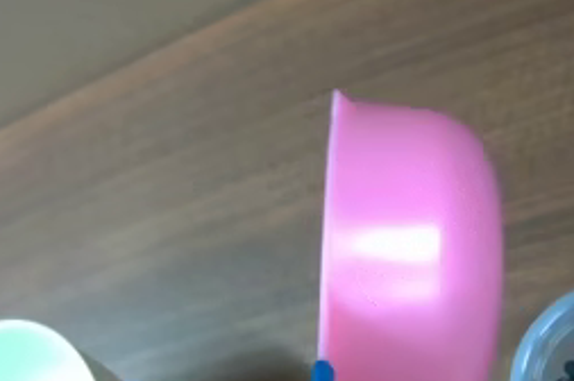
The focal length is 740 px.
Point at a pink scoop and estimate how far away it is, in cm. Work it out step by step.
Pixel: (411, 202)
Opposite edges: (324, 263), (503, 272)
Apparent size = √((503 - 324)² + (272 - 263)²) = 179 px
True size ≈ 3.2 cm
Depth = focal length × true size / apparent size = 740 × 3.2 / 179 = 13.2 cm
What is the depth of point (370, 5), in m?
0.460
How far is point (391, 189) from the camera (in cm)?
13.1
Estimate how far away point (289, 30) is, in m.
0.485
